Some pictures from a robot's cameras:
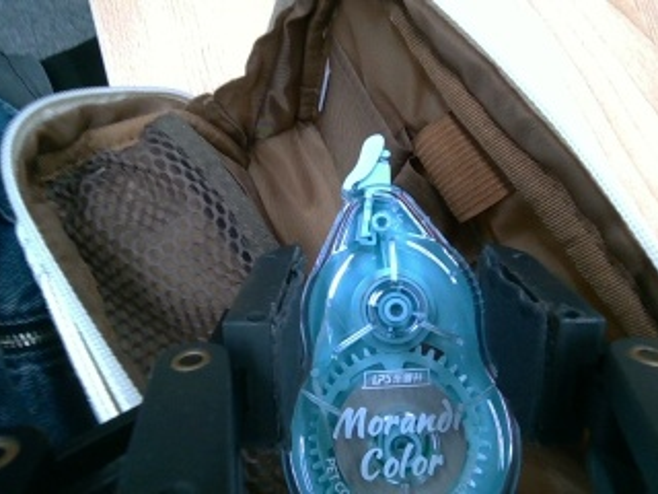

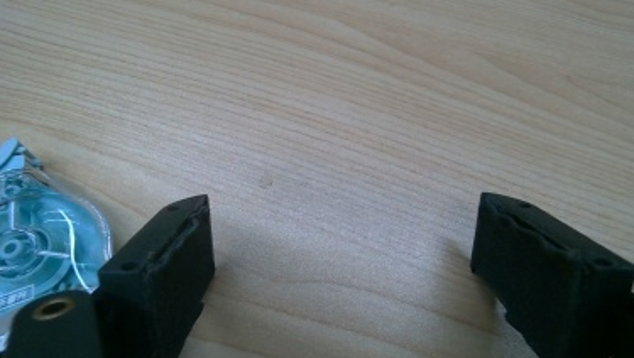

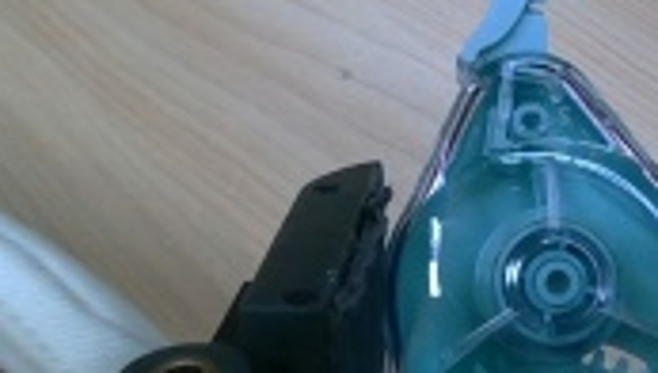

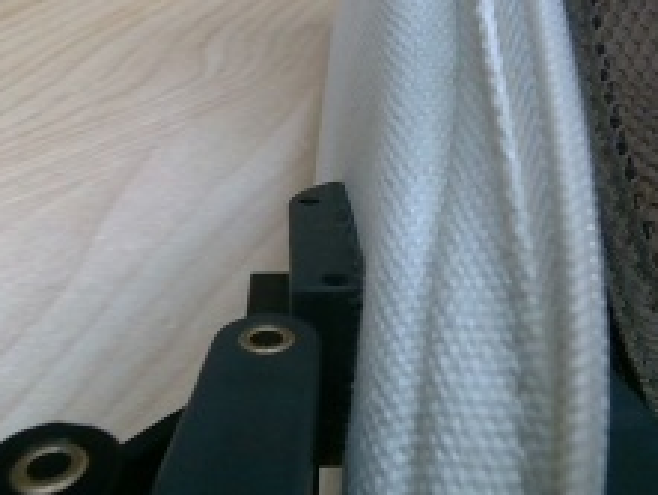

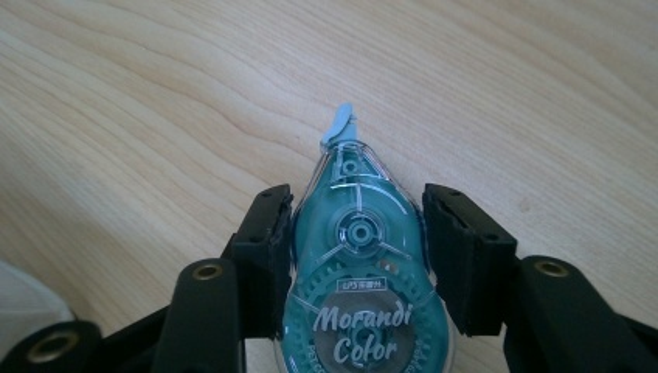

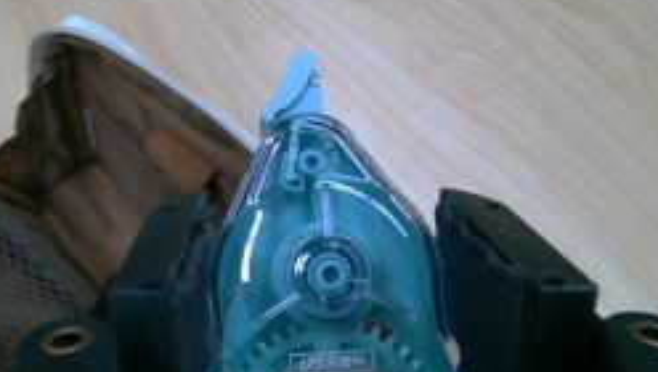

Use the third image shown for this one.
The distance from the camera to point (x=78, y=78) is 27.9 cm.
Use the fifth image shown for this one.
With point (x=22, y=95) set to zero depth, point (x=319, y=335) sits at -7.7 cm.
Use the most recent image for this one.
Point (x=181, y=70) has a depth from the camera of 29.7 cm.
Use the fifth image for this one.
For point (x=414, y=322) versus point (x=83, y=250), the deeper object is point (x=83, y=250).
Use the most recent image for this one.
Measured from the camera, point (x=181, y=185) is 18.0 cm away.
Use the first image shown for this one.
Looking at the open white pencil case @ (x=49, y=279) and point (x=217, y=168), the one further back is point (x=217, y=168).
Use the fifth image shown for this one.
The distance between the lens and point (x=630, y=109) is 15.2 cm.
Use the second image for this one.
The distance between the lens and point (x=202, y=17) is 16.1 cm.
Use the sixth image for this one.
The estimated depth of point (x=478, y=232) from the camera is 8.8 cm.
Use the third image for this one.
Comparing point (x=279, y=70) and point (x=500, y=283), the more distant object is point (x=279, y=70).
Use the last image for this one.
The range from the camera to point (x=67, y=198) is 25.0 cm.
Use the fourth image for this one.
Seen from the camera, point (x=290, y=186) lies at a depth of 20.0 cm.
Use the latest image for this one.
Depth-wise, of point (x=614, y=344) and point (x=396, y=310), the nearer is point (x=614, y=344).
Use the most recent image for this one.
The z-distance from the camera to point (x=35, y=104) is 21.5 cm.
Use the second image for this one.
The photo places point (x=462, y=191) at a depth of 11.8 cm.
